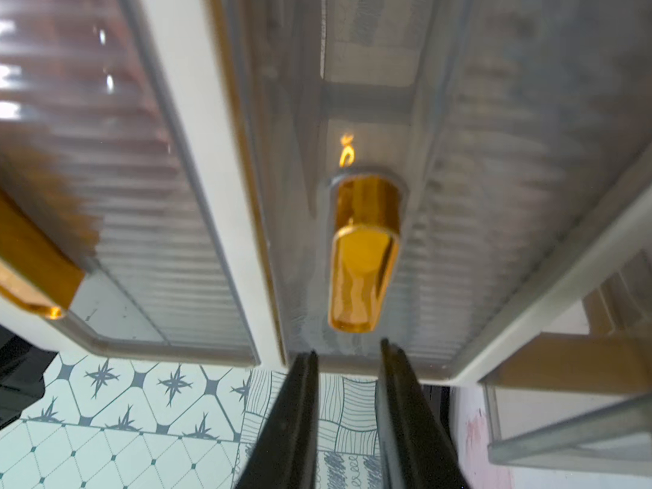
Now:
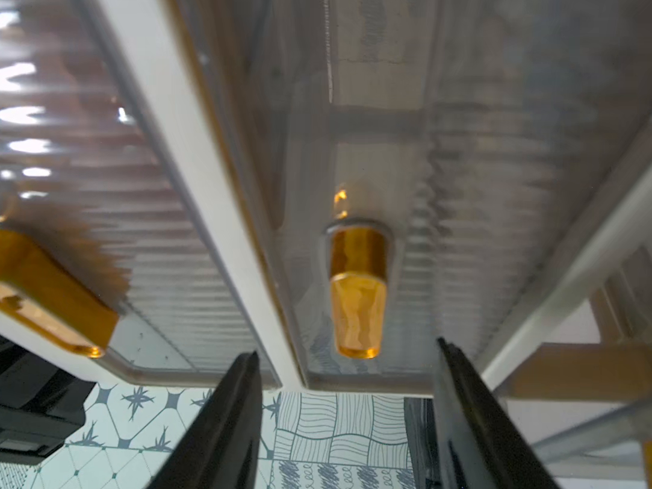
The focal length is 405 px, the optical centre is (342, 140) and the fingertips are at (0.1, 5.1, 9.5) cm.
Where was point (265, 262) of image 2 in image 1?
[258, 214]
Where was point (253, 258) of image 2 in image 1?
[246, 208]
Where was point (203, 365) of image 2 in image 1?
[176, 338]
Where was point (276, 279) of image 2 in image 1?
[268, 237]
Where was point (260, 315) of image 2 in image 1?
[246, 278]
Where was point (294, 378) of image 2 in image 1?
[274, 355]
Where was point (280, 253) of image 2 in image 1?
[273, 212]
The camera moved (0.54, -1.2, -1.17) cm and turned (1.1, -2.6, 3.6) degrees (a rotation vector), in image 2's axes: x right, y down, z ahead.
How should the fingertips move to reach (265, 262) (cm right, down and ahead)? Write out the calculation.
Same point in image 1: (258, 214)
Lens distortion: small, but non-square pixels can throw off triangulation
Depth by eye ≈ 8.8 cm
Right of the camera ≈ -1.7 cm
Down from the camera ≈ 2.5 cm
From the fingertips = (right, down, depth) - fingertips = (-1.7, 2.5, 8.8) - (0.1, 5.1, 9.5) = (-1.8, -2.6, -0.7) cm
Is that point where the fingertips would close? no
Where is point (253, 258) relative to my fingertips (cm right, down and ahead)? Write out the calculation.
Same point in image 1: (246, 208)
Lens distortion: small, but non-square pixels can throw off triangulation
Depth by eye ≈ 8.4 cm
Right of the camera ≈ -1.8 cm
Down from the camera ≈ 2.3 cm
From the fingertips = (right, down, depth) - fingertips = (-1.8, 2.3, 8.4) - (0.1, 5.1, 9.5) = (-1.9, -2.8, -1.1) cm
Is that point where the fingertips would close? no
